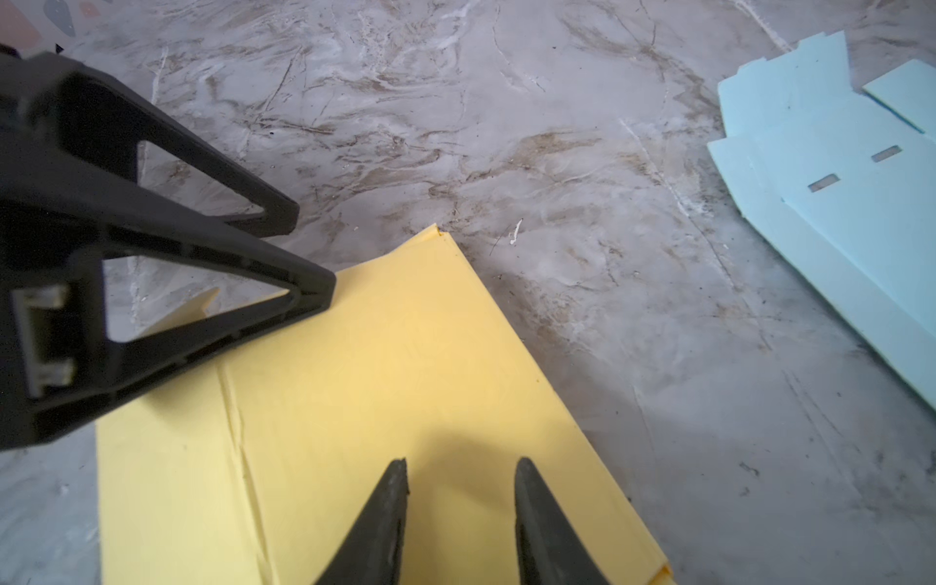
**Where's the yellow sheet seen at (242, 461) relative to the claw, left or right?**
From what I can see, left.

